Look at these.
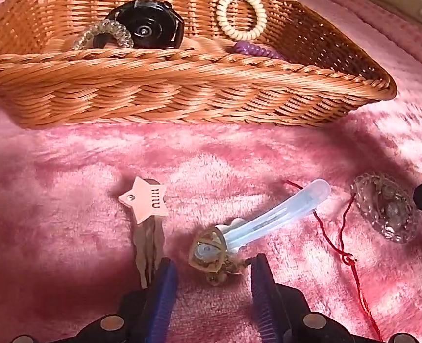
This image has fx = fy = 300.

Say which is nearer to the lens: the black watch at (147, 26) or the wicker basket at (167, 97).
wicker basket
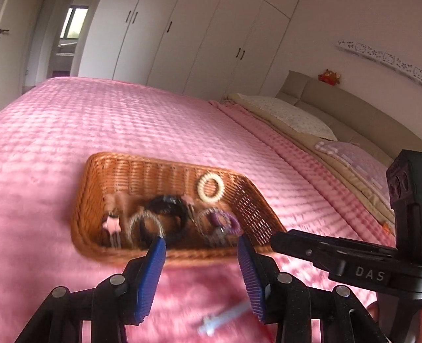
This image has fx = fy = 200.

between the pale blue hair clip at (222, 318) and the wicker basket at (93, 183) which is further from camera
wicker basket
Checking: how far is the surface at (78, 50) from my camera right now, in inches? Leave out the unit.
62.0
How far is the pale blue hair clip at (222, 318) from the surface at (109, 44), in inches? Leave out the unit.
81.0
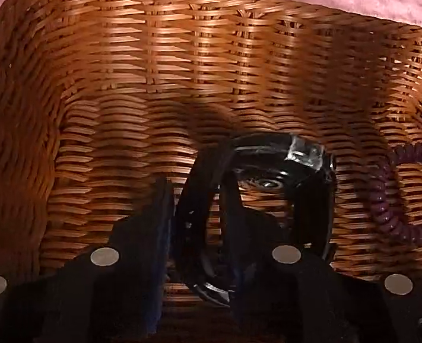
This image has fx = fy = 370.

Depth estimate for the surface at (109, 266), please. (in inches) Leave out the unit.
3.1
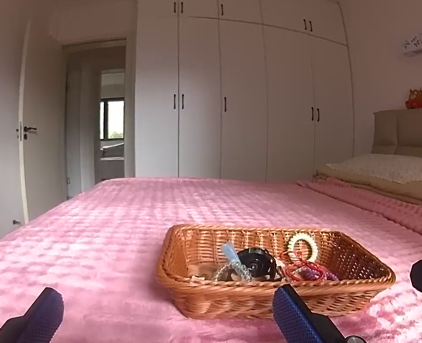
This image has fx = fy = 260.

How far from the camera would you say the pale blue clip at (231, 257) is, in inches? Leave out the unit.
11.8
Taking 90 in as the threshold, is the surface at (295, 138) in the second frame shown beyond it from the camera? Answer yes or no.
no
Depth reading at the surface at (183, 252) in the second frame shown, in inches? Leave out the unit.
7.4
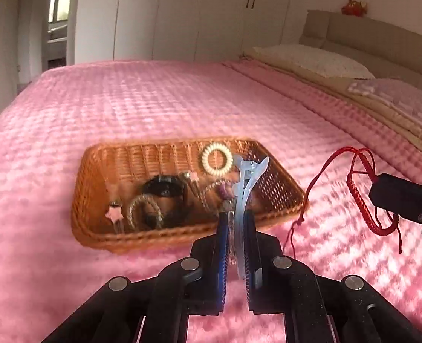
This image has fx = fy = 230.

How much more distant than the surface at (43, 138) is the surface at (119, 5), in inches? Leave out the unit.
40.0
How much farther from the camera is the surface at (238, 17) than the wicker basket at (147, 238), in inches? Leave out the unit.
65.6
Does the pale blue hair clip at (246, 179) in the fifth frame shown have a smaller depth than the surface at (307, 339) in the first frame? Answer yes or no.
no
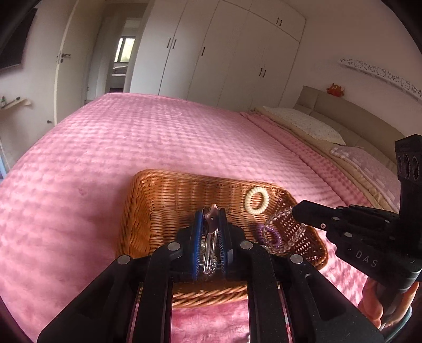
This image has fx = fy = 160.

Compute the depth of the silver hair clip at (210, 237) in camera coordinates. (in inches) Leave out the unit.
4.5
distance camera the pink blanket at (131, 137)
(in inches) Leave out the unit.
16.6
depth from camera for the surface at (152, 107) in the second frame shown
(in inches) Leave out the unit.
31.5
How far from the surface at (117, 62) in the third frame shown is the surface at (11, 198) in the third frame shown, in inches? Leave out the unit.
3.6
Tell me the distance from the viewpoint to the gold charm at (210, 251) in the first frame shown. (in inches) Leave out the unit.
5.0
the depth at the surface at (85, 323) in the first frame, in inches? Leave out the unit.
3.9
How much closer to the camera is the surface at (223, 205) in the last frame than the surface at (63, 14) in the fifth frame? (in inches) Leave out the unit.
105.5
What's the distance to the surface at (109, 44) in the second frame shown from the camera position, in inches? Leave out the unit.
56.2
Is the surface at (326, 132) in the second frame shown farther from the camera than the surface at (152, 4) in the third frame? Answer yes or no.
yes
